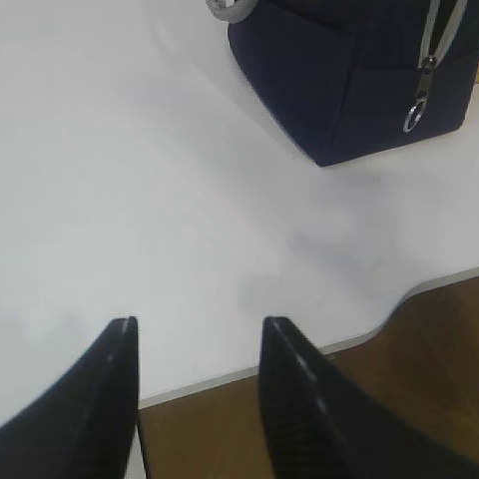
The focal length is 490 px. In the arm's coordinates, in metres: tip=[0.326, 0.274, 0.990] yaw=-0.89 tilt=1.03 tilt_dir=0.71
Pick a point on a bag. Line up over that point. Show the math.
Bag: at (359, 77)
Spot straight below the gripper: below the image
Gap right in the image ≈ 0.117 m
Gap up in the image ≈ 0.263 m
Image right, in the arm's axes = (cos(yaw), sin(yaw)) = (cos(-0.89), sin(-0.89)) = (0.629, -0.777)
Image up, in the arm's axes = (-sin(yaw), cos(yaw)) = (0.777, 0.629)
Move = gap right × image right + gap up × image up = 0.117 × (0.629, -0.777) + 0.263 × (0.777, 0.629) = (0.278, 0.075) m
Goal = tip + move = (0.326, 0.274) + (0.278, 0.075) = (0.604, 0.349) m
Distance to move = √(0.278² + 0.075²) = 0.288 m
Lined up before the move (within 0.02 m)? 0.288 ≥ 0.02, so no
